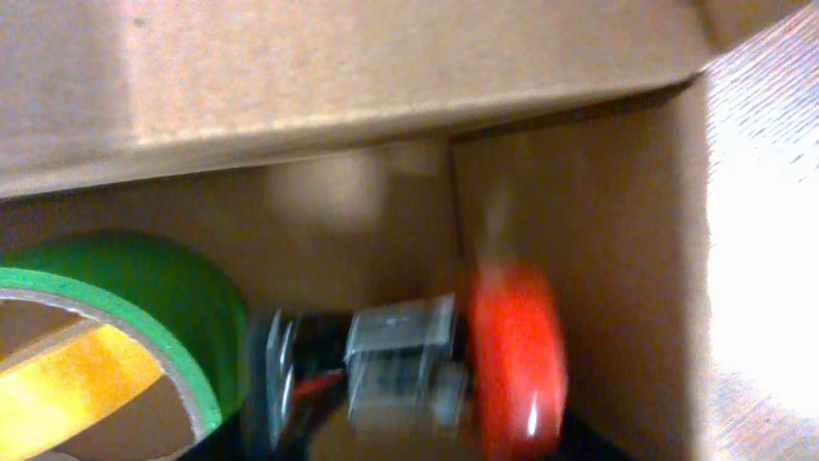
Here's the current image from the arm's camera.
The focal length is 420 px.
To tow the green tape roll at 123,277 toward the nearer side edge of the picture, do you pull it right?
No
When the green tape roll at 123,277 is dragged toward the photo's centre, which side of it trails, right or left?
Left
